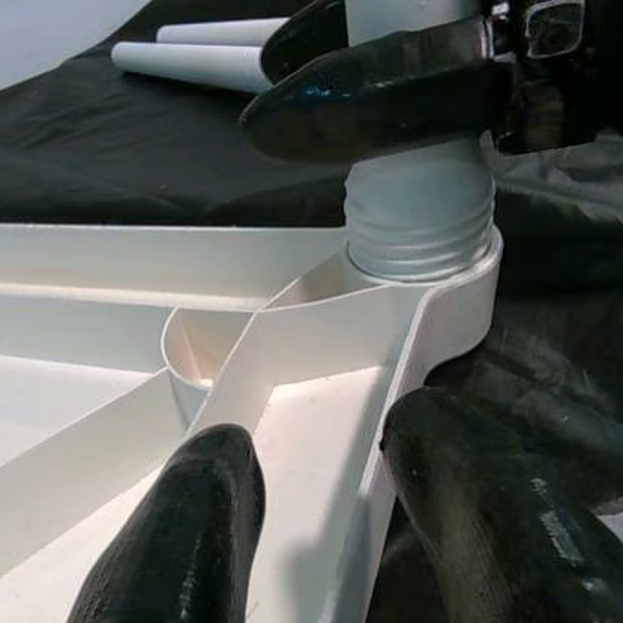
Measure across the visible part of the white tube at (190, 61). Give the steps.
True size ≈ 2.7 cm
Edges: (190, 82), (191, 46)
Size in the image = √((191 − 190)² + (82 − 46)²) = 36 px
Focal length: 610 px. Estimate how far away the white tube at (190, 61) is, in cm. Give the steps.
Depth = focal length × true size ÷ size in the image = 610 × 2.7 ÷ 36 = 45.8 cm
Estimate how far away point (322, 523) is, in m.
0.161
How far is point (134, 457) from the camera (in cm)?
18.7
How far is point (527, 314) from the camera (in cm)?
21.6
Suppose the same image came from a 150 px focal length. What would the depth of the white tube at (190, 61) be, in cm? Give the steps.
Depth = focal length × true size ÷ size in the image = 150 × 2.7 ÷ 36 = 11.2 cm
